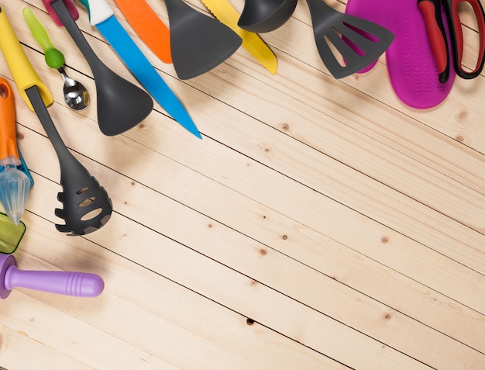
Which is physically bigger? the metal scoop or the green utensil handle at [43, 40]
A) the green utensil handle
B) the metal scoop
B
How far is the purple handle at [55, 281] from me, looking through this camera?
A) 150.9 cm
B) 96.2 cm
B
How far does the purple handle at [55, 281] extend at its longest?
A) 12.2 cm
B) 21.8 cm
A
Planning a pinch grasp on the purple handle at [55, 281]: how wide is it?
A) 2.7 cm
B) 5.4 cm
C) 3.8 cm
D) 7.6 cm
A
